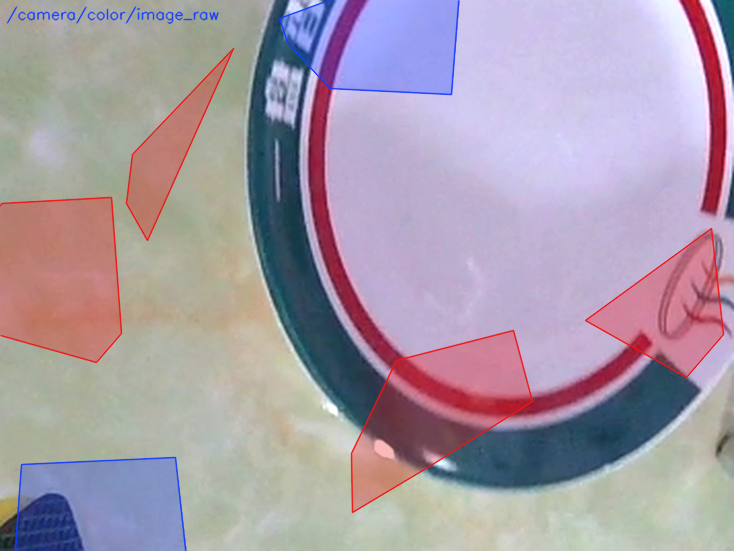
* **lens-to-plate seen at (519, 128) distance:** 23.8 centimeters
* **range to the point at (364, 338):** 21.6 centimeters
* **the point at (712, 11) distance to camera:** 25.4 centimeters
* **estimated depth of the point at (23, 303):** 19.1 centimeters
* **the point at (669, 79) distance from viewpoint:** 25.9 centimeters
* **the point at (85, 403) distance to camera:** 20.1 centimeters
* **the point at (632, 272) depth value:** 26.7 centimeters
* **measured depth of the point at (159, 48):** 19.4 centimeters
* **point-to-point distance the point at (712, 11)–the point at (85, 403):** 22.3 centimeters
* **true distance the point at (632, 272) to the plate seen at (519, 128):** 6.8 centimeters
